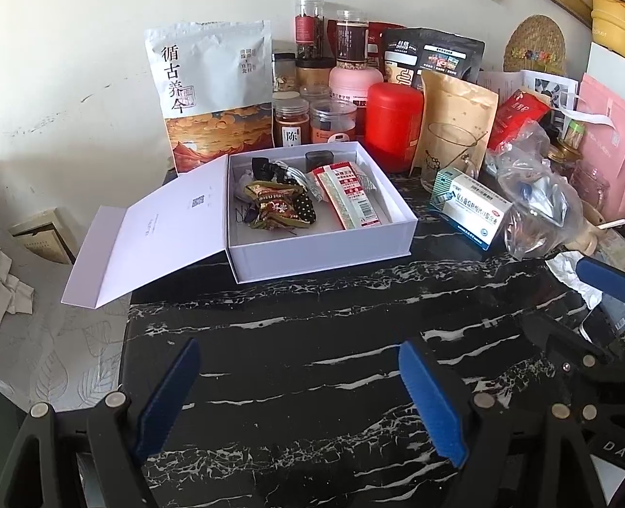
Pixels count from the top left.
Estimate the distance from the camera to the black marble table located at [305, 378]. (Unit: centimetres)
It's 27.1cm away.

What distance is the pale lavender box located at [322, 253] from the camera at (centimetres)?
Looks like 34.6cm.

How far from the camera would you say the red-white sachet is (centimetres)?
Maybe 41.3cm.

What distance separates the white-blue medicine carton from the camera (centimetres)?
Close to 38.6cm.

